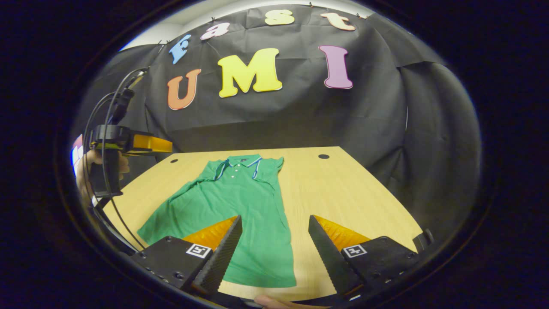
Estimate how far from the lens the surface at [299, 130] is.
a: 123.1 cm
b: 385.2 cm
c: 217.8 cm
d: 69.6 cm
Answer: d
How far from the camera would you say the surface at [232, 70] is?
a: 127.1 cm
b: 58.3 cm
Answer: b
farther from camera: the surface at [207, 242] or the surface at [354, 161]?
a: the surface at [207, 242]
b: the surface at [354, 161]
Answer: b
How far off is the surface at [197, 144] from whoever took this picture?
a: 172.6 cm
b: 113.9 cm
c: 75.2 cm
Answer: c
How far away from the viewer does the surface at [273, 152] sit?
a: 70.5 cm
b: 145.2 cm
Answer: a
